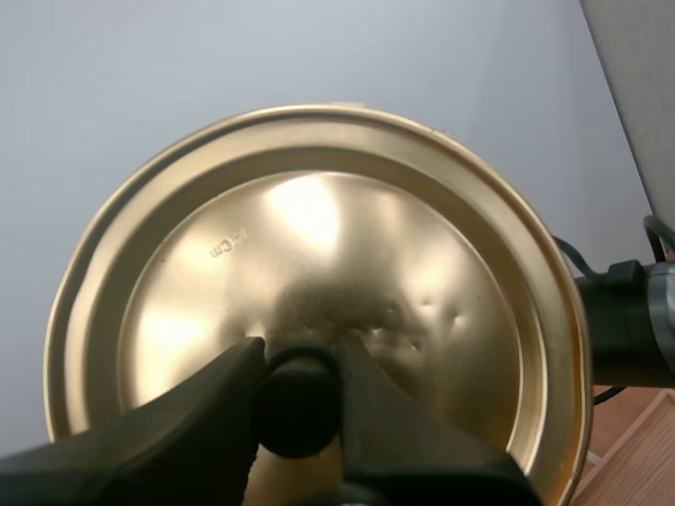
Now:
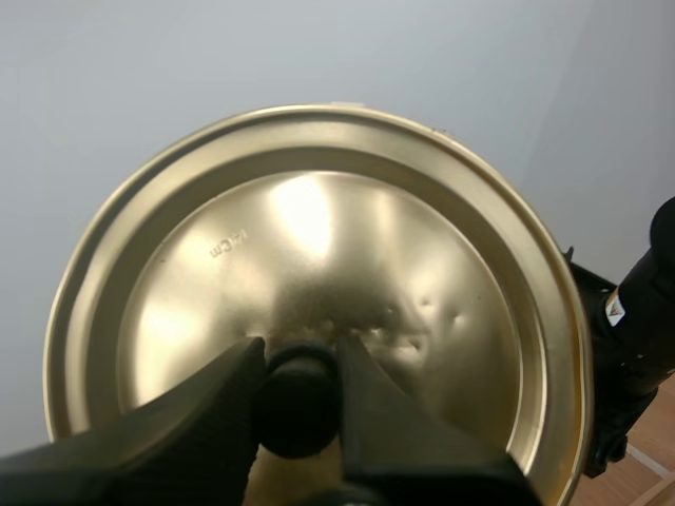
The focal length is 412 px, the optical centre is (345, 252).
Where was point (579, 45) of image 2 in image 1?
[488, 72]
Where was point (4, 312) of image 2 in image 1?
out of view
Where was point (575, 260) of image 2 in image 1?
hidden
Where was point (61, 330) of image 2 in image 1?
moved
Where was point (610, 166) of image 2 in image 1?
[526, 179]
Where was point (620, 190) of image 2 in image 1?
[537, 201]
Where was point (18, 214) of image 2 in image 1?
out of view
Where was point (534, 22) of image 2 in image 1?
[446, 52]
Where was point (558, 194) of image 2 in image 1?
hidden
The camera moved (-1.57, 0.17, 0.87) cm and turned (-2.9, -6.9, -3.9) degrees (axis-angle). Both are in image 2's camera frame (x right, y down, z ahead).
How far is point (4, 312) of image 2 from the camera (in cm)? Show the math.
In image 1: out of view, so can't triangulate
Estimated depth ~ 40.9 cm
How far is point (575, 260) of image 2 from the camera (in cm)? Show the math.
In image 1: hidden, so can't triangulate
Estimated depth ~ 56.6 cm
